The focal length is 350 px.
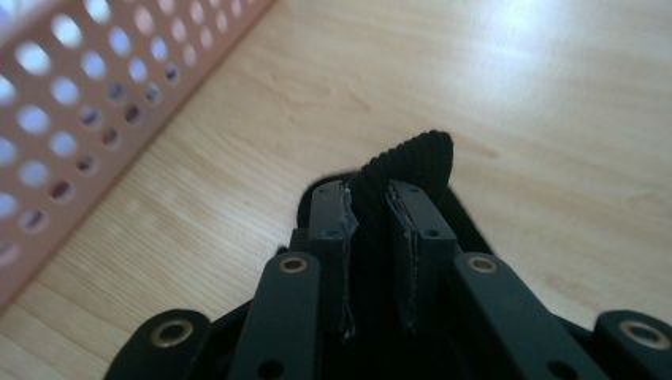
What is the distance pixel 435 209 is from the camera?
8.7 centimetres

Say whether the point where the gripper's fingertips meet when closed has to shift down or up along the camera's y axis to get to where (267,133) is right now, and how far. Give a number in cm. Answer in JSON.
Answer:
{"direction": "up", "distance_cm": 3.7}

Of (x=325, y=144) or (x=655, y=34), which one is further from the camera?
(x=655, y=34)

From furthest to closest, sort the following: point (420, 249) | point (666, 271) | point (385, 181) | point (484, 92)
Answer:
point (484, 92), point (666, 271), point (385, 181), point (420, 249)

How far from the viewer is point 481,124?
7.39 inches

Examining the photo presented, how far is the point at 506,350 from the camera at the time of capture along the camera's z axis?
0.049m

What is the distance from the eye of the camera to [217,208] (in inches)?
6.57

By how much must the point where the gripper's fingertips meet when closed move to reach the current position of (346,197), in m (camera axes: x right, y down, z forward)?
(-0.006, -0.004, -0.012)

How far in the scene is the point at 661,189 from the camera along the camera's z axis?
169 millimetres

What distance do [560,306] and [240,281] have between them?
5.41 inches

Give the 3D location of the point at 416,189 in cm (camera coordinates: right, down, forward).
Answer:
(2.3, 0.0, 10.1)

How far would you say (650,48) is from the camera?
0.212 m

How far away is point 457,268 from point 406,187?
0.122 feet

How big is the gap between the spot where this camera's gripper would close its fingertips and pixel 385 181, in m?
0.012

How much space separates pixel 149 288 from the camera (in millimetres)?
150

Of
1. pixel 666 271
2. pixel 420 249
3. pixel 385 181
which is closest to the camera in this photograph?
pixel 420 249

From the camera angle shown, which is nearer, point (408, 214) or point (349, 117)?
point (408, 214)

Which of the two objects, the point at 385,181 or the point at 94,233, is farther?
the point at 94,233

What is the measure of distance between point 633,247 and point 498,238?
0.061 meters

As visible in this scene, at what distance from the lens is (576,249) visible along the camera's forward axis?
15.6 centimetres

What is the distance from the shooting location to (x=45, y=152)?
5.22 inches

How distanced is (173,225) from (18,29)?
0.296ft

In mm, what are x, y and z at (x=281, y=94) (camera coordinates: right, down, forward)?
(-31, -55, 199)

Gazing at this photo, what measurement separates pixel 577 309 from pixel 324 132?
0.142 meters

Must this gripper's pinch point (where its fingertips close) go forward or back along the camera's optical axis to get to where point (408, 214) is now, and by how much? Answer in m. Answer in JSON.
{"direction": "back", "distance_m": 0.027}

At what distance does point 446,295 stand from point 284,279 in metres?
0.033

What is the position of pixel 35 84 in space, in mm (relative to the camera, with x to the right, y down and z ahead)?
(-104, -37, 119)
